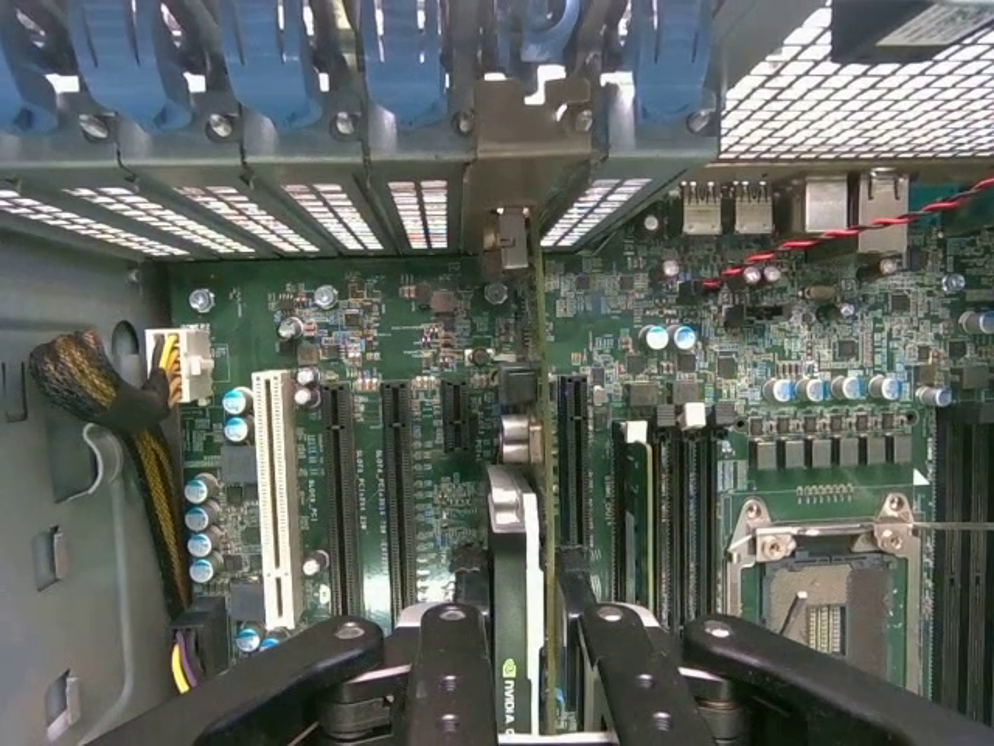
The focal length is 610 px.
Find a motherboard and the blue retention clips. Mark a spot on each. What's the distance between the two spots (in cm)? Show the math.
Motherboard: at (730, 389), depth ≈ 22.2 cm
Blue retention clips: at (263, 64), depth ≈ 8.8 cm
Gap across the image ≈ 12.9 cm
Depth gap = 22.2 - 8.8 = 13.4 cm
Straight-line distance = sqrt(gap across the image^2 + depth gap^2) = sqrt(12.9^2 + 13.4^2) = 18.6 cm
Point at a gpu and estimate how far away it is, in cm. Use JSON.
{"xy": [519, 606], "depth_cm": 13.9}
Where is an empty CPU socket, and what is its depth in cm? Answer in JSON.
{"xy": [814, 566], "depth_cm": 22.6}
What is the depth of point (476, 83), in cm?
10.1
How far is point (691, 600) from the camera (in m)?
0.223
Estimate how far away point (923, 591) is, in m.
0.232
